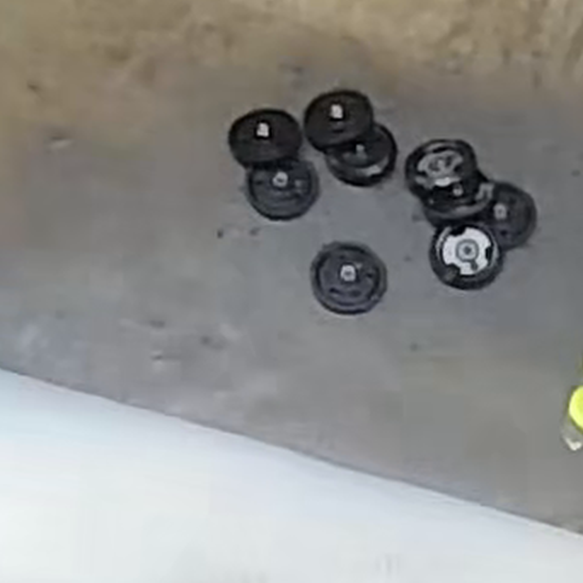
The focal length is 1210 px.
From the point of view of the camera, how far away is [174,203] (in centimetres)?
34.0

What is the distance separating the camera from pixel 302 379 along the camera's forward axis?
1.053 ft

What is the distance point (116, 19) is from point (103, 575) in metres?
0.167

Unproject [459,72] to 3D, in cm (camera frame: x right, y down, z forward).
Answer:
(5.0, -6.5, 35.5)

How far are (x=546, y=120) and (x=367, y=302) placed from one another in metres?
0.077

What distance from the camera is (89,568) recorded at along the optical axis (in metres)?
0.298

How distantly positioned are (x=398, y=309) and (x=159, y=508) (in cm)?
8.3

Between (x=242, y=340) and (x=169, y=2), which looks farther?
(x=169, y=2)

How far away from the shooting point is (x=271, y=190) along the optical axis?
340 mm

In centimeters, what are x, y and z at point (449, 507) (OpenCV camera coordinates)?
(4.0, 5.4, 30.4)

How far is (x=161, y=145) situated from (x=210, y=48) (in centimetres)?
3.7

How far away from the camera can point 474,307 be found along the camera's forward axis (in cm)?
32.7

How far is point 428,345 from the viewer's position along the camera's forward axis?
1.061ft

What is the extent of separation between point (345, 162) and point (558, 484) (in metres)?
0.107

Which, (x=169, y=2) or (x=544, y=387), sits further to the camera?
(x=169, y=2)

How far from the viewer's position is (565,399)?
0.315 meters

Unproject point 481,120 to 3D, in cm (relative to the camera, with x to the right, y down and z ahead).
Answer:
(5.5, -5.0, 34.7)

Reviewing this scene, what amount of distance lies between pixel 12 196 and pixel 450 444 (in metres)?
0.139

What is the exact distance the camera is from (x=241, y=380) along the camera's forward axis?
32.1cm

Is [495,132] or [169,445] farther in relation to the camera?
[495,132]

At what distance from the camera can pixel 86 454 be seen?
30.9 cm
